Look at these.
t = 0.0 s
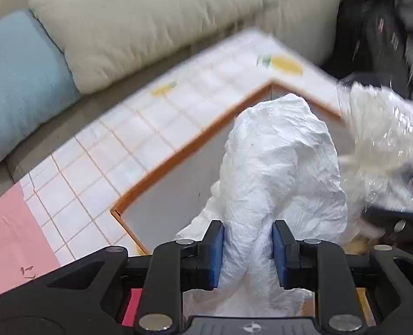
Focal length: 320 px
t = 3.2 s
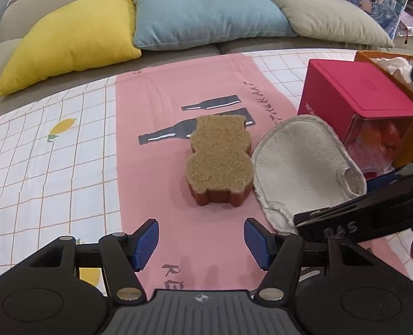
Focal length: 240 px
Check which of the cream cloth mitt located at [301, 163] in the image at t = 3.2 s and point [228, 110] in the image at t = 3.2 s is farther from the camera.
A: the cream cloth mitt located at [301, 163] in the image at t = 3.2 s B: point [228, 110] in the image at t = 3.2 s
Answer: B
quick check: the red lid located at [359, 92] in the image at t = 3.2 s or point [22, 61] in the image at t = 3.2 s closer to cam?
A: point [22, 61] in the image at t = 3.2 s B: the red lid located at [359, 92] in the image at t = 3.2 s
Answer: B
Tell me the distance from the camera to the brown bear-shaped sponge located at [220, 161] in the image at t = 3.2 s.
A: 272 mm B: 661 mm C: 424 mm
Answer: A
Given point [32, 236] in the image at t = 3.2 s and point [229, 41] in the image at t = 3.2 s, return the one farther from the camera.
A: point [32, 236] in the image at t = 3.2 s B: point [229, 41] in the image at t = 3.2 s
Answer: B
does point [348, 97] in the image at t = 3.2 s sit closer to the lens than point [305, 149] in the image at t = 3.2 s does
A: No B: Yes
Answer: B
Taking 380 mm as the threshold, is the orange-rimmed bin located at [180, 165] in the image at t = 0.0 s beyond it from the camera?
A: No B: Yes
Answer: A
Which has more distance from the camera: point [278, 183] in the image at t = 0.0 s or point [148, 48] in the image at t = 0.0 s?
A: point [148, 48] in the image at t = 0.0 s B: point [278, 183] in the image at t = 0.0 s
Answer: A
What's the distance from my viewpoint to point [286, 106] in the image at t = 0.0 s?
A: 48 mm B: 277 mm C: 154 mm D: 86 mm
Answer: C
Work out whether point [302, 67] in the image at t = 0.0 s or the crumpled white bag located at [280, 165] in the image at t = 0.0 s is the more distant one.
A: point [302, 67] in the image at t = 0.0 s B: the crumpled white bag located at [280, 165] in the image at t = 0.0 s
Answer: A
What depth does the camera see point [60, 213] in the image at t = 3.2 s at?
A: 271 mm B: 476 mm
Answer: A
